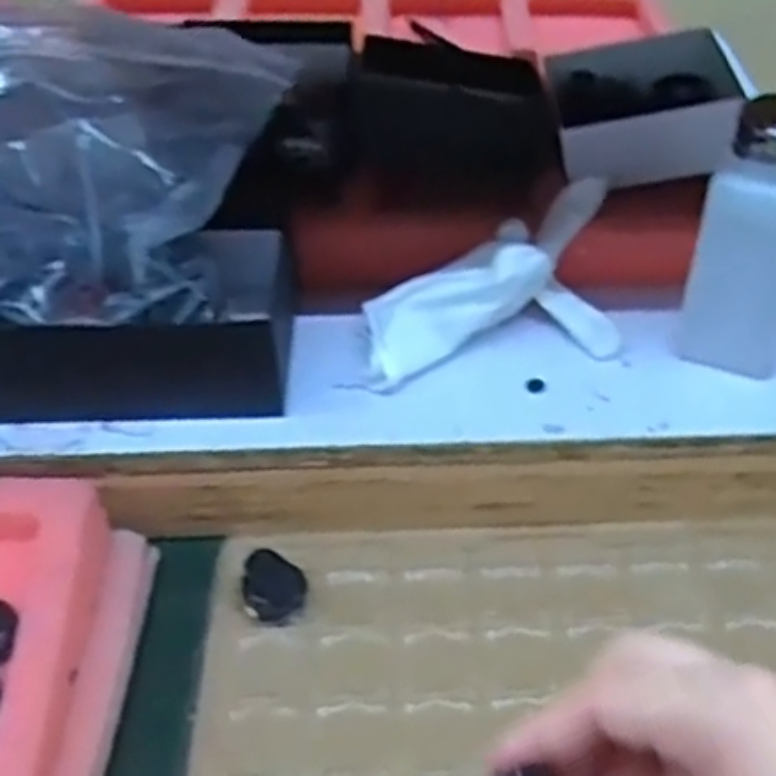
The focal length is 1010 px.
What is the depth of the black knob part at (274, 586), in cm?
46.8
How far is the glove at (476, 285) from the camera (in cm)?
53.5
